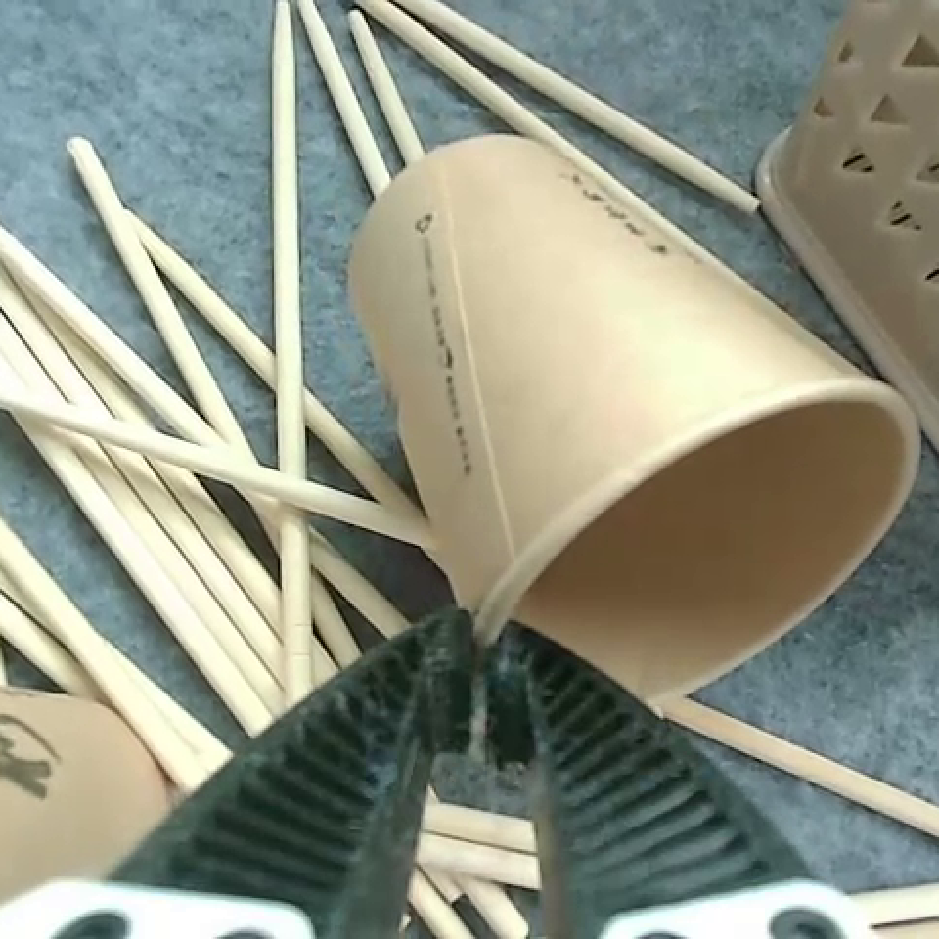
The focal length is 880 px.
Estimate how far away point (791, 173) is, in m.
0.215
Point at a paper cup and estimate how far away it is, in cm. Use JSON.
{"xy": [664, 490], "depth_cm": 16.5}
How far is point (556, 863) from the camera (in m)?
0.083
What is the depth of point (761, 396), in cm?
10.0
